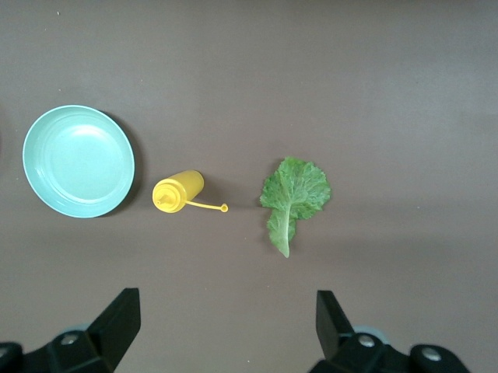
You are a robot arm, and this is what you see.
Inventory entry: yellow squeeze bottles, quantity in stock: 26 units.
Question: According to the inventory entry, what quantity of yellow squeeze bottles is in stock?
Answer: The quantity in stock is 26 units.

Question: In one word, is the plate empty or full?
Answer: Empty

Question: Closer to the jaws, the yellow squeeze bottle near x=178, y=191 or is it the ruffled green lettuce leaf near x=293, y=194?
Answer: the yellow squeeze bottle

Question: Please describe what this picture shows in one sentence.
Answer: A turquoise plate, a small yellow bottle with an attached cap and a green leaf lie on a plain greyish-brown surface, with two black gripper fingers visible at the lower edge.

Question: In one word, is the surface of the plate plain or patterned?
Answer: Plain

